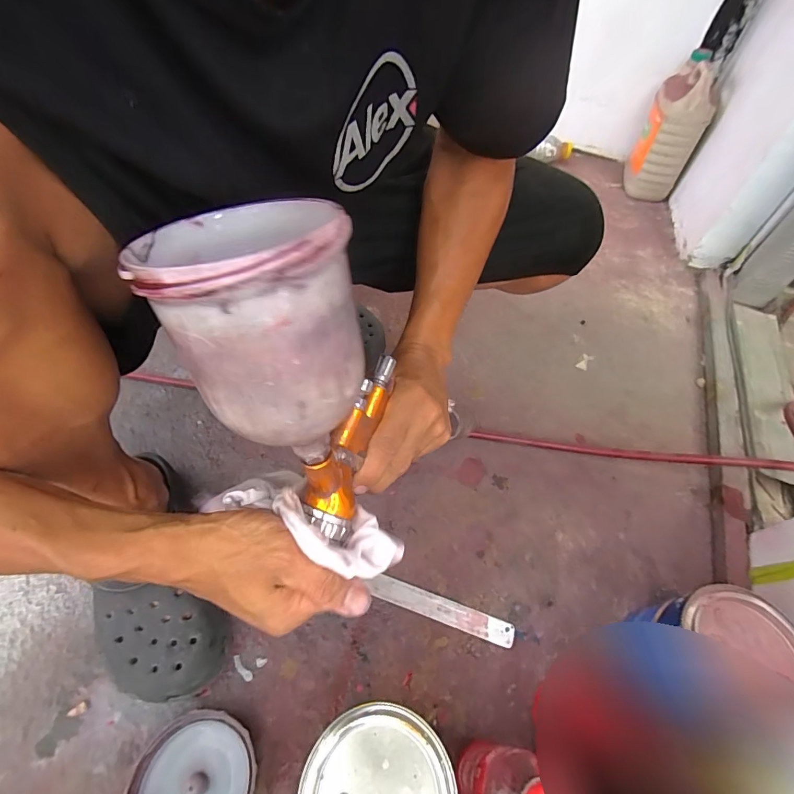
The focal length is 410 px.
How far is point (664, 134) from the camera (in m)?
0.908
